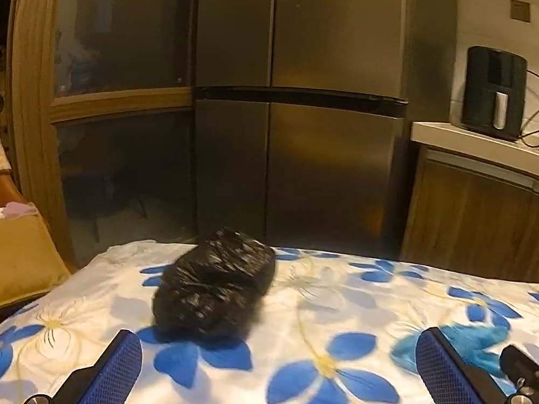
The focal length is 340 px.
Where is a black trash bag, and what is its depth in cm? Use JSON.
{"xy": [209, 293], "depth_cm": 24.8}
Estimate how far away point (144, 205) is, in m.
1.152
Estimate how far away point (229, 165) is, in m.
1.035
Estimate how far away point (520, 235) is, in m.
0.678
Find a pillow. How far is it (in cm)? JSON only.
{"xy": [8, 261], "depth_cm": 53.4}
